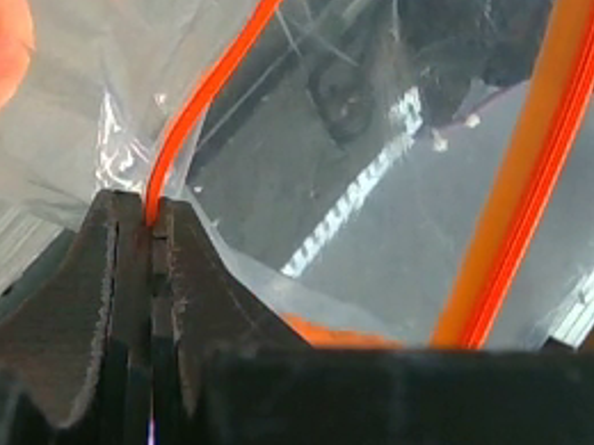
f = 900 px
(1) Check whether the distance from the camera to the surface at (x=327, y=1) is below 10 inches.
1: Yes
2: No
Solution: 2
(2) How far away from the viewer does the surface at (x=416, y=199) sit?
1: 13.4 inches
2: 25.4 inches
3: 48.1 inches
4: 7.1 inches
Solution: 2
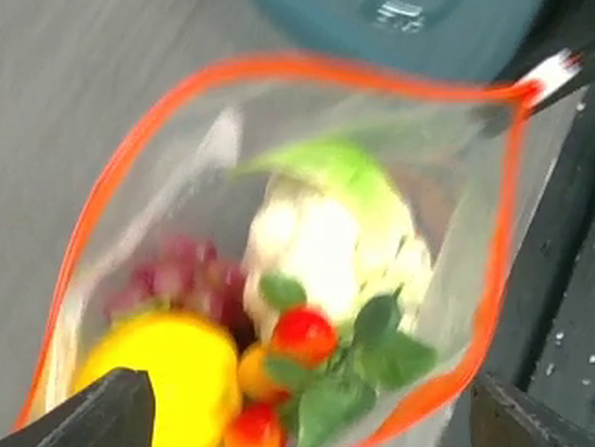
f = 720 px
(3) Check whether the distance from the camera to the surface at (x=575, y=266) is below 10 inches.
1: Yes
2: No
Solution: 2
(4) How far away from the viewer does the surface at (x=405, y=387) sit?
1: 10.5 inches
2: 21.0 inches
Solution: 1
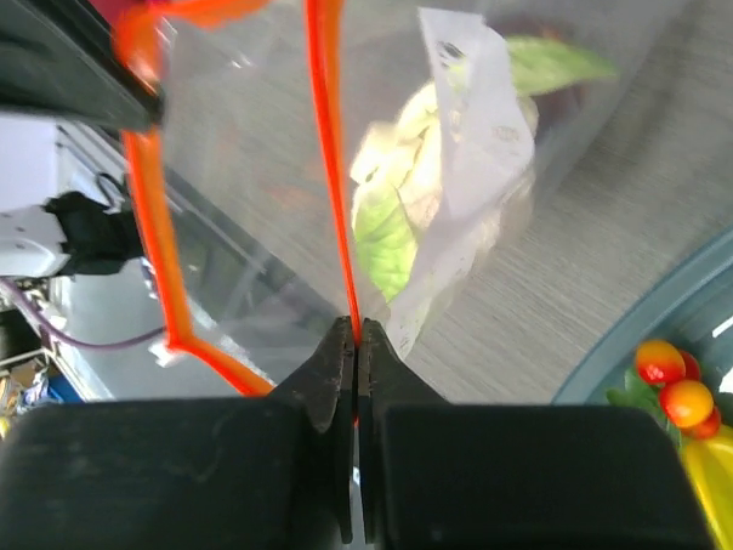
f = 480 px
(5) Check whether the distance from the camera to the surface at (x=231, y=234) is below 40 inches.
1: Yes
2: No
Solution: 1
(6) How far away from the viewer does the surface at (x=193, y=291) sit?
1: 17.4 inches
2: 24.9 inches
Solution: 2
